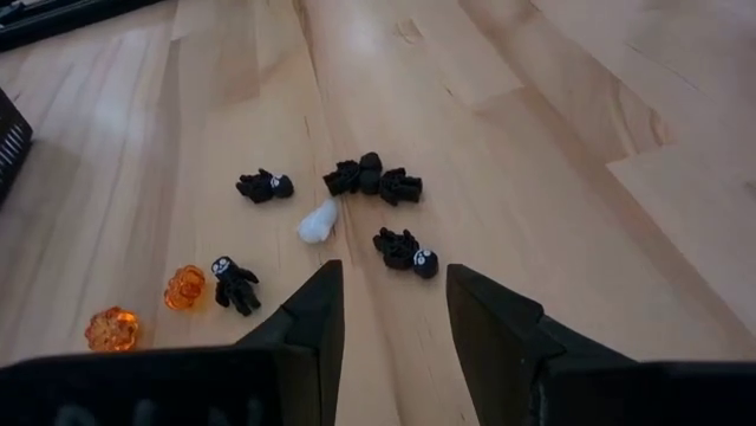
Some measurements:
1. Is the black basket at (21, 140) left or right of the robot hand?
left
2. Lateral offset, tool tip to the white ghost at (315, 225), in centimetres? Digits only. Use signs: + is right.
-4.4
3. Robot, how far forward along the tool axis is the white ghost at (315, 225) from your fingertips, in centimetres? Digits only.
8.8
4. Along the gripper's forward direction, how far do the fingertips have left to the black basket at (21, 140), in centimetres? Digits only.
21.3
